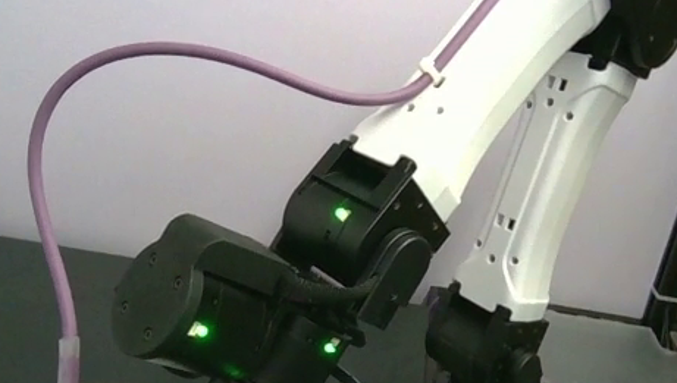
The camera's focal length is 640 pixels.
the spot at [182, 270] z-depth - 285 millimeters.
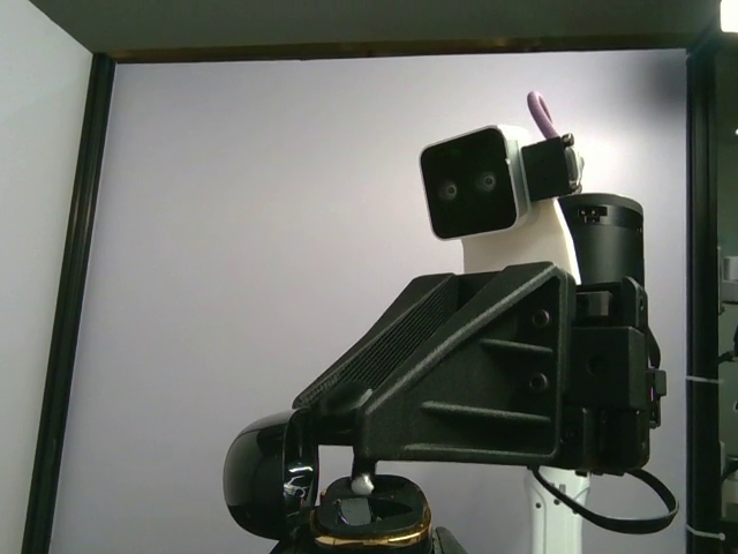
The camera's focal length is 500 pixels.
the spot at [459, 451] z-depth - 139 millimeters.
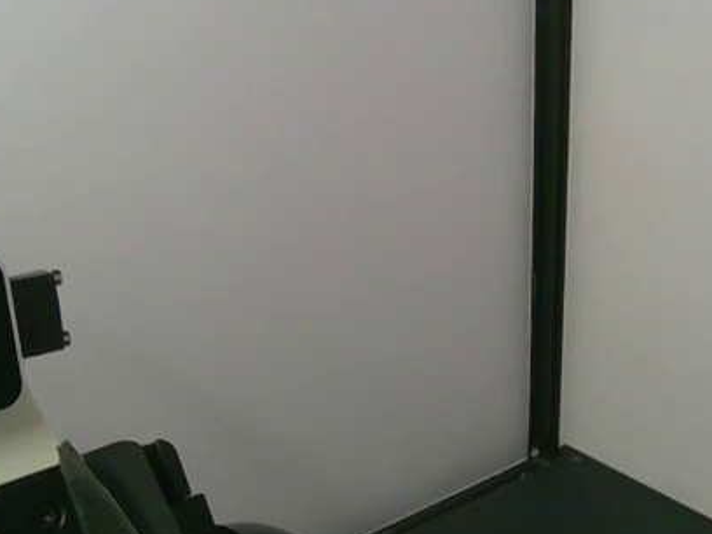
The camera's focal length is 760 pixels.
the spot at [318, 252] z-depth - 759 millimeters.
